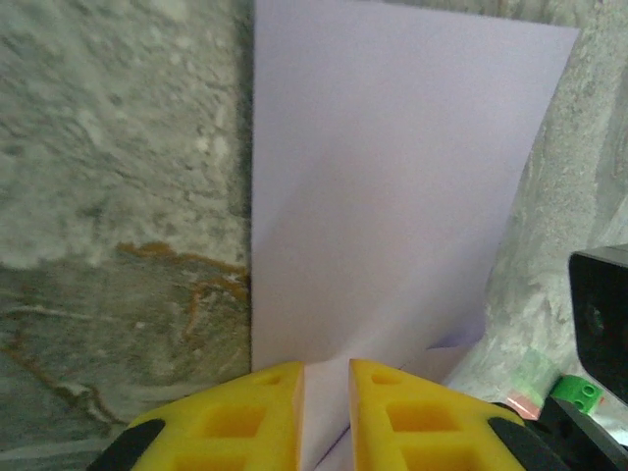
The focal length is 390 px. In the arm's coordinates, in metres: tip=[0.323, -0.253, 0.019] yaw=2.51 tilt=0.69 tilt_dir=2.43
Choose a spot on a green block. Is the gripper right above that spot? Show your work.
Green block: pixel (574, 390)
Spot straight below the gripper: (313, 370)
Offset right in the picture ≈ 0.265 m
Offset up in the picture ≈ -0.196 m
Picture right, in the arm's axes = (cos(yaw), sin(yaw)) = (cos(2.51), sin(2.51)) = (-0.807, 0.590)
Picture up, in the arm's axes = (-sin(yaw), cos(yaw)) = (-0.590, -0.807)
Move = offset right * picture right + offset up * picture up = 0.265 * (-0.807, 0.590) + (-0.196) * (-0.590, -0.807) = (-0.098, 0.315) m
New position = tip + move = (0.323, -0.253) + (-0.098, 0.315) = (0.225, 0.062) m
Length of the move = sqrt((-0.098)^2 + 0.315^2) = 0.330 m
Lined up (within 0.02 m)? 0.330 >= 0.02, so no
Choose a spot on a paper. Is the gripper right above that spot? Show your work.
Paper: pixel (397, 118)
Spot straight below the gripper: (313, 370)
Offset right in the picture ≈ 0.022 m
Offset up in the picture ≈ 0.058 m
Picture right, in the arm's axes = (cos(yaw), sin(yaw)) = (cos(2.51), sin(2.51)) = (-0.807, 0.590)
Picture up, in the arm's axes = (-sin(yaw), cos(yaw)) = (-0.590, -0.807)
Move = offset right * picture right + offset up * picture up = 0.022 * (-0.807, 0.590) + 0.058 * (-0.590, -0.807) = (-0.052, -0.034) m
New position = tip + move = (0.323, -0.253) + (-0.052, -0.034) = (0.271, -0.287) m
Length of the move = sqrt((-0.052)^2 + (-0.034)^2) = 0.062 m
Lined up (within 0.02 m)? 0.062 >= 0.02, so no
